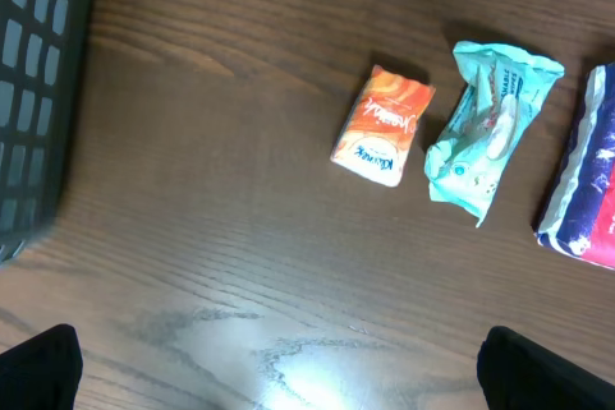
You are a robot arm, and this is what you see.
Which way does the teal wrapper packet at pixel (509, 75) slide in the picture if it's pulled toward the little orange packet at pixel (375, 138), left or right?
Left.
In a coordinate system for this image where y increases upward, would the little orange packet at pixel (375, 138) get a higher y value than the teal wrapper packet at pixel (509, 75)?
No.
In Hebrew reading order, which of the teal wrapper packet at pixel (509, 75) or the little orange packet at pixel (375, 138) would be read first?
The teal wrapper packet.
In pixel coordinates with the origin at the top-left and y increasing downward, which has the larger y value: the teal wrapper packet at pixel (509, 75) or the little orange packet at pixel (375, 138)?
The little orange packet.
